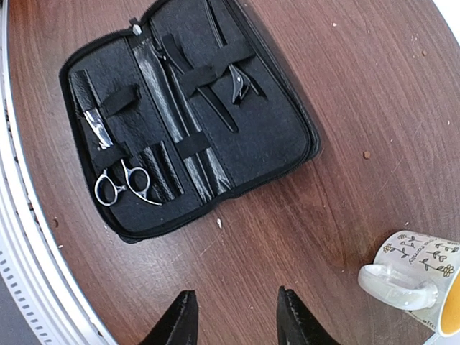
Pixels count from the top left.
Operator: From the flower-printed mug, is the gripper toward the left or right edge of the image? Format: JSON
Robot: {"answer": "left"}
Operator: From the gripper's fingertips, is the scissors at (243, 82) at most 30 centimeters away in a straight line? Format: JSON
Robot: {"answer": true}
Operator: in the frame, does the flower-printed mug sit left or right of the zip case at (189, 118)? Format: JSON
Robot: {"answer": "right"}
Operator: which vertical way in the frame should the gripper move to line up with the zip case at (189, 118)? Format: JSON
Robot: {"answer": "up"}
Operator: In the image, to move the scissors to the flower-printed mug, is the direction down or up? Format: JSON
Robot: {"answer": "down"}
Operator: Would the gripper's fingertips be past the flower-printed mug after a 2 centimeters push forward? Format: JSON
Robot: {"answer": false}
